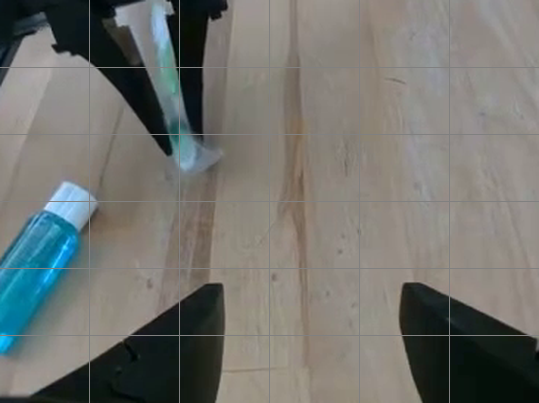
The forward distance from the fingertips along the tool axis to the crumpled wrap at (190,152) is 16 centimetres.
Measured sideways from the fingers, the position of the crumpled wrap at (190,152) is 5 centimetres to the left.
